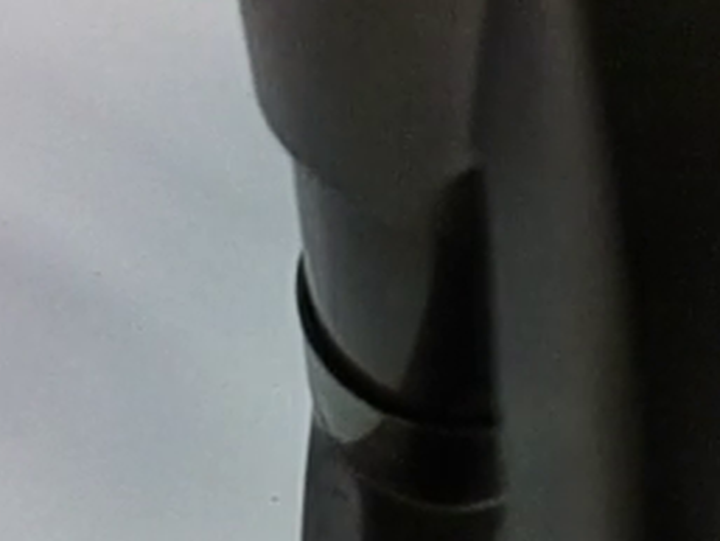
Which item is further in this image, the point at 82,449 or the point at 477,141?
the point at 82,449

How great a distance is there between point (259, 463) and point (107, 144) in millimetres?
228

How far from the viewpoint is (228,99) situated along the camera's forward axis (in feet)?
2.063

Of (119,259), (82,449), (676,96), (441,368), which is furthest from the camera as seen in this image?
(119,259)

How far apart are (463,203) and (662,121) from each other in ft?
0.065

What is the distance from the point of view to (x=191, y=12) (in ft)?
2.222

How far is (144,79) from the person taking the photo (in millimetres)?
618

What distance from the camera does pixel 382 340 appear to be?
2.86 inches

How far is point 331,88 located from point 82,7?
2.106ft

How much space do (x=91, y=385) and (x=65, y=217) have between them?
11.2 cm

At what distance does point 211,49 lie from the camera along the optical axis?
0.659 metres

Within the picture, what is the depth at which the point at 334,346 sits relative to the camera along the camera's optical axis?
3.08 inches

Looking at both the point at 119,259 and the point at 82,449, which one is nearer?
the point at 82,449

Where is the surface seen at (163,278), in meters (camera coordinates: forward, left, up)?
(0.522, 0.108, -0.004)

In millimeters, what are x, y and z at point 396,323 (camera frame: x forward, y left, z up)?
(71, -3, -4)

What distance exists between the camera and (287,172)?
1.974 feet

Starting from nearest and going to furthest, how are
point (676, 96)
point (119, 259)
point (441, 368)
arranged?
point (676, 96), point (441, 368), point (119, 259)

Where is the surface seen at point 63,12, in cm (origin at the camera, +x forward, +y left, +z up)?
(63.7, 20.9, 18.3)

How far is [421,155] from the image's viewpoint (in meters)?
0.061

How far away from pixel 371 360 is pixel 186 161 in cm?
52.4

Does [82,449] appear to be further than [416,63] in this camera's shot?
Yes

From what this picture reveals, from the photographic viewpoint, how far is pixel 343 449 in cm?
8.5

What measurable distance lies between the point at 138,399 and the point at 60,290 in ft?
0.255
